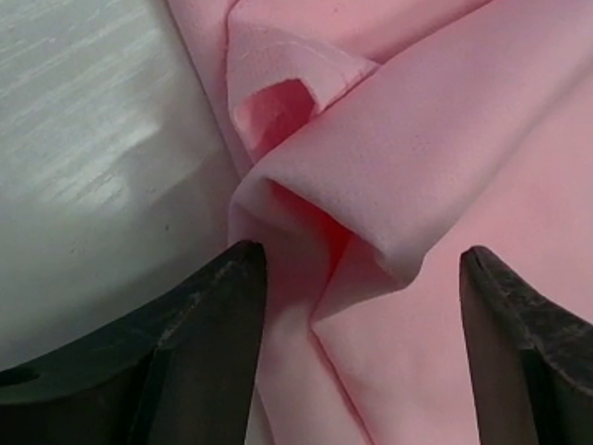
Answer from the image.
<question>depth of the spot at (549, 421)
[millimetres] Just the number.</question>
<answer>75</answer>
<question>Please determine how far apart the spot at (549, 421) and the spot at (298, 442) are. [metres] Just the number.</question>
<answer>0.106</answer>
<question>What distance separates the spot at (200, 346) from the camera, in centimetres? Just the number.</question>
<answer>10.8</answer>
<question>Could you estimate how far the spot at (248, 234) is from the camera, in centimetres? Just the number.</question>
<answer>15.2</answer>
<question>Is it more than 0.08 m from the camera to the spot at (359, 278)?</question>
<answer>Yes</answer>
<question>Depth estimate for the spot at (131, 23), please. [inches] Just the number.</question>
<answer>5.5</answer>
